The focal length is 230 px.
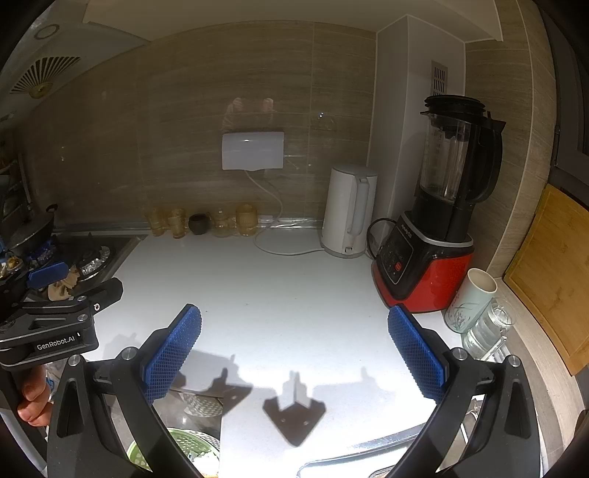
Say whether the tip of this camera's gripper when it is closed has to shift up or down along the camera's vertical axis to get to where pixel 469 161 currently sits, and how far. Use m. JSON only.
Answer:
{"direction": "up", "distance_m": 0.180}

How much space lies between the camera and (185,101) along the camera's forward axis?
1.823 ft

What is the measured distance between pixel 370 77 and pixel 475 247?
1.924 feet

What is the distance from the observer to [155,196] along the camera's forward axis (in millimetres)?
708

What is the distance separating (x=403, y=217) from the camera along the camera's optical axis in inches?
19.17

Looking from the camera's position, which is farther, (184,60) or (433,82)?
(184,60)

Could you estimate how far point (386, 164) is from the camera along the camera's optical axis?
22.35 inches

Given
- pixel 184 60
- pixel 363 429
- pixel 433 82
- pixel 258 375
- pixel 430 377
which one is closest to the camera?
pixel 430 377

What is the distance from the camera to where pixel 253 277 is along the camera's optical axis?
1.858 ft

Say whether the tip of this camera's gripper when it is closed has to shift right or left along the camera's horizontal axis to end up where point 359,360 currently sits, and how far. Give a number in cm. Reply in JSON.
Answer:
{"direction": "right", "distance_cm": 12.1}

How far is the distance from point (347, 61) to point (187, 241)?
780 mm

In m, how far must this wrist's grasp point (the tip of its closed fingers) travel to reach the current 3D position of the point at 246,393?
0.29

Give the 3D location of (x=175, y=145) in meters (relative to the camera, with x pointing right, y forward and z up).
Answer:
(-0.389, 0.627, 0.316)

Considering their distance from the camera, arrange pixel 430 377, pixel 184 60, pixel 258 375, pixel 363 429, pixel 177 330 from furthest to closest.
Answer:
pixel 184 60 > pixel 258 375 > pixel 363 429 > pixel 177 330 > pixel 430 377

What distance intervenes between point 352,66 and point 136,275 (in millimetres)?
900

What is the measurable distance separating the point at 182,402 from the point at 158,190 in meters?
0.69

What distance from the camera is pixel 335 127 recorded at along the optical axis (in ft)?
2.10

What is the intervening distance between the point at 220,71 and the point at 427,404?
96.1 cm

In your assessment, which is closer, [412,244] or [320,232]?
[412,244]

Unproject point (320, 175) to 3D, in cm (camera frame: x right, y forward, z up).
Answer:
(8.7, 72.0, 21.8)

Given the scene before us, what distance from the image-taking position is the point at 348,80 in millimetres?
556

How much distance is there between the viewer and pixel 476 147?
277mm

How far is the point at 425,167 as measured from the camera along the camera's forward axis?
41.1cm

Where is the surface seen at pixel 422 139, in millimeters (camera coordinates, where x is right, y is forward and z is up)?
(330, 474, 264)

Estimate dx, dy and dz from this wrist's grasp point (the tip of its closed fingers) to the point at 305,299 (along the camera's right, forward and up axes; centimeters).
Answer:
(2.6, 38.3, -9.6)

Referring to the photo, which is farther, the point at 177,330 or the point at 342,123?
the point at 342,123

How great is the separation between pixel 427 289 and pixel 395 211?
0.24 m
